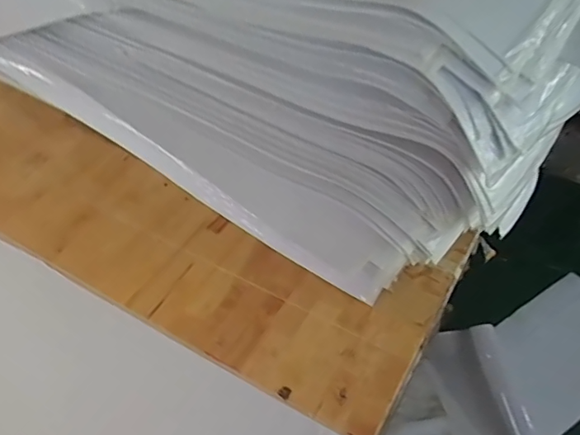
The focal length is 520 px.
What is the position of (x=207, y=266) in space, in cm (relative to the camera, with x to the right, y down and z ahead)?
(-12.7, 7.5, 79.1)

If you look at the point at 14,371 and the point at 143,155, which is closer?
the point at 14,371

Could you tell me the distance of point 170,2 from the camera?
713 millimetres

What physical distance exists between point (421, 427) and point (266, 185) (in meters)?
0.963

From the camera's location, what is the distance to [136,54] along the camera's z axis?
0.904 metres

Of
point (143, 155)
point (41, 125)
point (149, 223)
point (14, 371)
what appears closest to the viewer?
point (14, 371)

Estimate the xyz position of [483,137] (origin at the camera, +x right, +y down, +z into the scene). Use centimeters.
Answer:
(21.5, -8.8, 59.2)

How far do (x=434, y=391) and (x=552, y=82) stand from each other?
101.5cm

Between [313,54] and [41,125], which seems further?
[41,125]

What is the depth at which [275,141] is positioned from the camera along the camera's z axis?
2.666 feet

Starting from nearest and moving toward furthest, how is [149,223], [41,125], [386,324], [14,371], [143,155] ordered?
[14,371] < [386,324] < [149,223] < [143,155] < [41,125]

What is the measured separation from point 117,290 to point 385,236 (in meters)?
0.402

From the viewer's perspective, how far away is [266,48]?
0.679 meters

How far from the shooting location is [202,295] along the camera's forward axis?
29.81 inches

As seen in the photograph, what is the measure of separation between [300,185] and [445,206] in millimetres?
209

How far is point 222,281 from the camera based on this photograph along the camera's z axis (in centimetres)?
77.3

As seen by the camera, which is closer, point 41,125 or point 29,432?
point 29,432

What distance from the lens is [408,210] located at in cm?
74.2

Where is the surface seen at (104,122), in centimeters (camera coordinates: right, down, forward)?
(-34.8, -17.7, 97.9)

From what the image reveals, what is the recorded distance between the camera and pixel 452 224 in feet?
2.405

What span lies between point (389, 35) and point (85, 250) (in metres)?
0.541

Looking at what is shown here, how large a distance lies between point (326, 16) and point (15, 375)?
0.575 metres

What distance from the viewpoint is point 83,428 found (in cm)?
58.7
